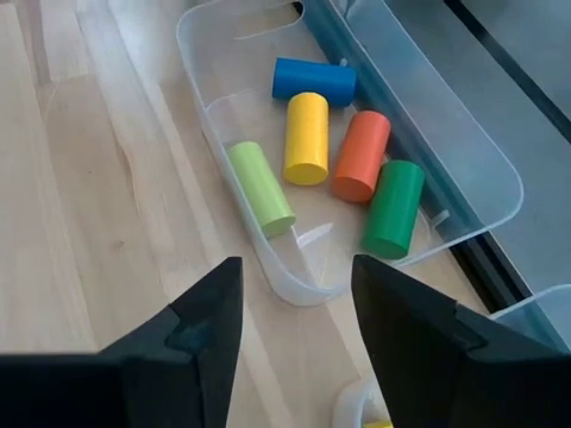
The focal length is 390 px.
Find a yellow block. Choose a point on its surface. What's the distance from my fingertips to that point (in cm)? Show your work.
Where the fingertips would meet: pixel (297, 280), depth ~ 10.9 cm
Yellow block: pixel (307, 142), depth ~ 26.6 cm
Forward = object depth - fingertip depth = 26.6 - 10.9 = 15.7 cm
Right of the fingertips ~ 2.2 cm
Down from the fingertips ~ -6.9 cm
Distance = sqrt(forward**2 + right**2 + down**2) = sqrt(15.7**2 + 2.2**2 + (-6.9)**2) = 17.3 cm
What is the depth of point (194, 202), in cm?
27.6
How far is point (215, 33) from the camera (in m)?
0.347
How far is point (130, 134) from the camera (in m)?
0.297
